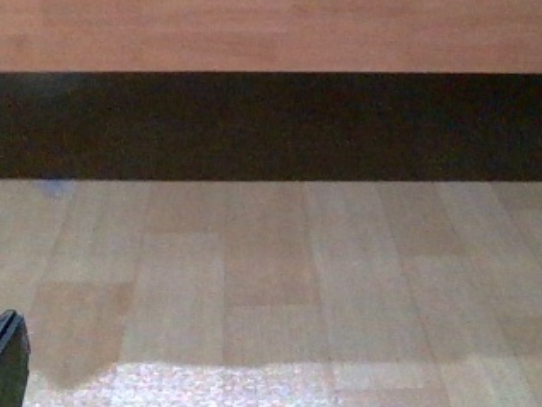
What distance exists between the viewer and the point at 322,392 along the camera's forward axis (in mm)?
801

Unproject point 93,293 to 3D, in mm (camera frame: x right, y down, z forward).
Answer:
(-247, 124, 939)

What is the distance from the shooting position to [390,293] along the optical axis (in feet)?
3.127

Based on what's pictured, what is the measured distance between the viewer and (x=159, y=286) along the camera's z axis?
953mm

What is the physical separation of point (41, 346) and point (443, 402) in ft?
1.614

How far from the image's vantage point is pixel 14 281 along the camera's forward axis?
0.954 metres

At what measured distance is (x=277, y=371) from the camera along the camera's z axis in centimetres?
82.9

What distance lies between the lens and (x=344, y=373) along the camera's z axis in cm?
82.8

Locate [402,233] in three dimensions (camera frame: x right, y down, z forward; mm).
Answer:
(203, 46, 1065)

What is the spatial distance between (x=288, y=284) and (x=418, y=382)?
232 millimetres

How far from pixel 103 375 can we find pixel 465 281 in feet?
1.679

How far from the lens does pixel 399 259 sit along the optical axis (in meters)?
1.013

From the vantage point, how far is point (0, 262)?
3.234 ft

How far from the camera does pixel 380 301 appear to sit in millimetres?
936

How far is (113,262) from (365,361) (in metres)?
0.391

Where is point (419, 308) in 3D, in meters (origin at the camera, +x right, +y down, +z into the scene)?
(0.199, 0.141, 0.927)
